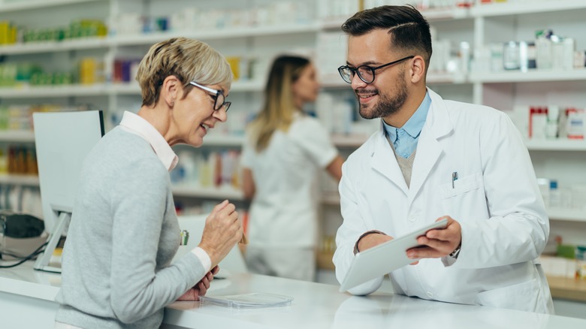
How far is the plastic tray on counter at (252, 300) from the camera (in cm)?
201.0
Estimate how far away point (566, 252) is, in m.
3.928
